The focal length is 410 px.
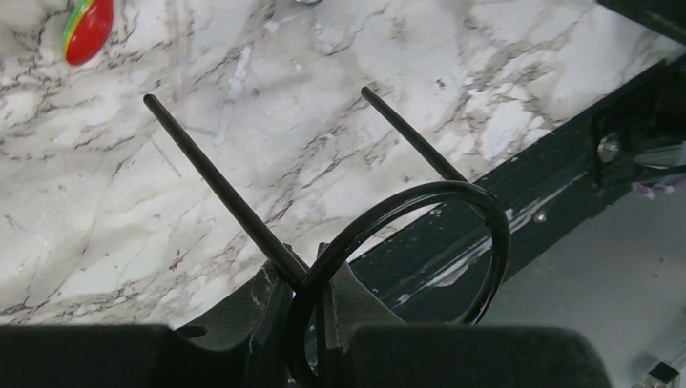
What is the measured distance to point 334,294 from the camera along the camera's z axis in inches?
3.74

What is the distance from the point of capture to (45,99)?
0.198 m

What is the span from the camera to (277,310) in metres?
0.090

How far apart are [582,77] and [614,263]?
0.255 metres

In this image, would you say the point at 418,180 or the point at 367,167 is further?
the point at 418,180

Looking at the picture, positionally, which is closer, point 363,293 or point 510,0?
point 363,293

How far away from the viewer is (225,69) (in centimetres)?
23.3

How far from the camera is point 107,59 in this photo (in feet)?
0.673

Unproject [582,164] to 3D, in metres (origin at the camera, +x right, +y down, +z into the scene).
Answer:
(0.234, -0.029, 0.410)

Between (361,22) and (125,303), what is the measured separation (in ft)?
0.752

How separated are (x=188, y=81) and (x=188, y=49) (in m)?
0.017

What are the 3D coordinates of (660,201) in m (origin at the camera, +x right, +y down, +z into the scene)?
(0.379, 0.009, 0.501)

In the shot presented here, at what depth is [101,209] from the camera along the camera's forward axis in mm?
226

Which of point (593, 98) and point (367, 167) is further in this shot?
point (593, 98)

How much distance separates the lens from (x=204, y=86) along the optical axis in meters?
0.231

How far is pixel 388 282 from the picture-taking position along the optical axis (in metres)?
0.346

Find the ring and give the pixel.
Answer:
[437, 189]

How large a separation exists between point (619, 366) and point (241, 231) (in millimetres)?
620
